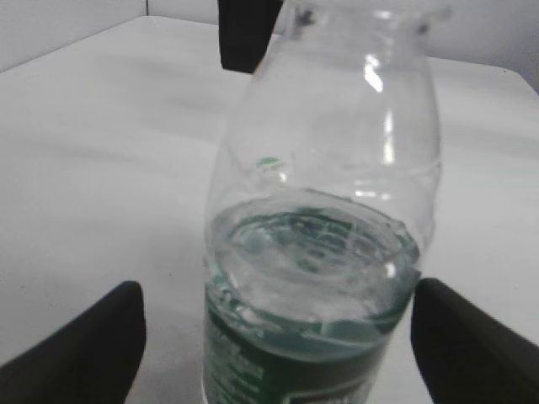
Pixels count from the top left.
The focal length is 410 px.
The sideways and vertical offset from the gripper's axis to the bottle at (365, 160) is 7.2 cm right and 2.1 cm down.
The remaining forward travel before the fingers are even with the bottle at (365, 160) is 21.4 cm.
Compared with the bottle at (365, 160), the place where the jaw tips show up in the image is lower.
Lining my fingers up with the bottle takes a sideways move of 7.2 cm right.
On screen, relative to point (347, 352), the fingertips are higher.
